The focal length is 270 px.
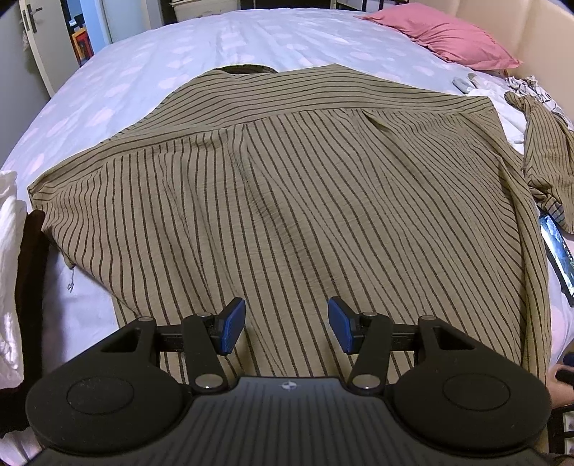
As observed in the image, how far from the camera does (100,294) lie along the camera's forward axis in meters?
0.232

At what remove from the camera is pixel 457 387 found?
52 millimetres

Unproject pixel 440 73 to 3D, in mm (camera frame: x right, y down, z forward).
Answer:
(451, -497, 600)

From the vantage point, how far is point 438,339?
0.087 metres

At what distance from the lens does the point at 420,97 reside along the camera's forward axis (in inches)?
17.83

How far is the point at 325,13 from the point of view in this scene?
1.019 meters

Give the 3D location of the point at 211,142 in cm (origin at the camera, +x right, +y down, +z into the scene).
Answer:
(-10.6, -12.8, 33.3)

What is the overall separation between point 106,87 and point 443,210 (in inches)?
33.33

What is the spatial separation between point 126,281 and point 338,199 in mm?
240

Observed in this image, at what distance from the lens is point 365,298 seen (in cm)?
23.3

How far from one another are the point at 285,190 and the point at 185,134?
0.183m

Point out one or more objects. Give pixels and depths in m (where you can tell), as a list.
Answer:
- pale lilac patterned sheet [150,72]: 0.550 m
- bed [215,46]: 0.637 m
- cream padded headboard [520,32]

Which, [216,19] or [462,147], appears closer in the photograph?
[462,147]

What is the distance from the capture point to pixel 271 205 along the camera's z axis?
0.279m

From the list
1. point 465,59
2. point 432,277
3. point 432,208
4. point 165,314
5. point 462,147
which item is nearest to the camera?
point 165,314

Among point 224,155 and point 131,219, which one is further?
point 224,155

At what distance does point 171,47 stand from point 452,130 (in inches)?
35.32

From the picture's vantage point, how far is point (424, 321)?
0.095 meters
